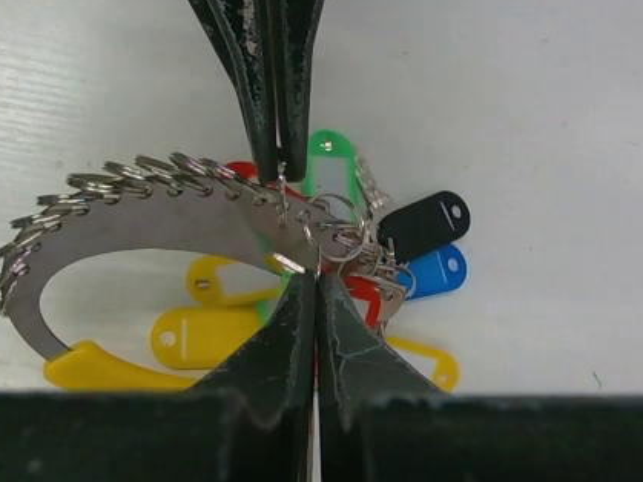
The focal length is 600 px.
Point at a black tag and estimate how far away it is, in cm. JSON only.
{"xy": [436, 221], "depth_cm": 25.5}
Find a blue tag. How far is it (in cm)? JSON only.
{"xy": [439, 272], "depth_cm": 25.3}
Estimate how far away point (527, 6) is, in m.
0.295
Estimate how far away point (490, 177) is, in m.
0.275
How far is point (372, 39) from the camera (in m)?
0.263
